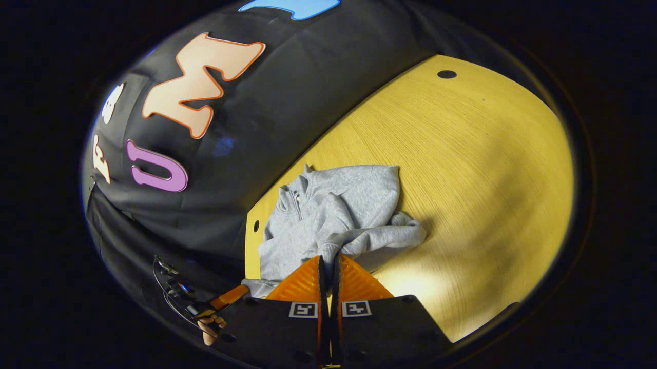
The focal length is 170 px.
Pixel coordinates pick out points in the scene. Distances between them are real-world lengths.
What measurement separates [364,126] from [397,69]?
250mm

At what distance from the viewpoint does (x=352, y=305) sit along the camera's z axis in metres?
0.06

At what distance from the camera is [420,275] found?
0.17 m

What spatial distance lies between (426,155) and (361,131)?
199 millimetres

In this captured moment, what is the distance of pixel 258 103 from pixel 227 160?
0.25 m

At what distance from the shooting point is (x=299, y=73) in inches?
12.84

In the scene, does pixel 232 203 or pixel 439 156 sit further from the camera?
pixel 232 203

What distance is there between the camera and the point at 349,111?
1.526 feet

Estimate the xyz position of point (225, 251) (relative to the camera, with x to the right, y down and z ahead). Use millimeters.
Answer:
(-673, 459, 838)

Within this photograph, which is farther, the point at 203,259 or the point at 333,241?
the point at 203,259

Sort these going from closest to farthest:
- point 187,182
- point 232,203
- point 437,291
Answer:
point 437,291, point 187,182, point 232,203

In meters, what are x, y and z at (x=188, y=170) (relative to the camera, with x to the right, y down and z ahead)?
(-0.537, -0.077, 0.455)

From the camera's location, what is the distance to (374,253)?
0.16 metres

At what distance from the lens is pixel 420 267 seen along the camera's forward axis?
180mm

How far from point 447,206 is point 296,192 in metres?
0.38

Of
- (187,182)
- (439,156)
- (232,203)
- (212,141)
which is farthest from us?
(232,203)

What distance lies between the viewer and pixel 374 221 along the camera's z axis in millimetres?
231

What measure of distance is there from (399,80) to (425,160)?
32.8cm

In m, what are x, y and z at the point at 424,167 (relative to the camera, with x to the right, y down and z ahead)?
(0.156, -0.039, 0.239)

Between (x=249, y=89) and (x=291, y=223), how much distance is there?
0.44 m

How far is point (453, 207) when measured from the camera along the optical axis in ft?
0.60

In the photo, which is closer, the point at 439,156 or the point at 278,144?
the point at 439,156

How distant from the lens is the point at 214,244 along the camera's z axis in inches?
30.15
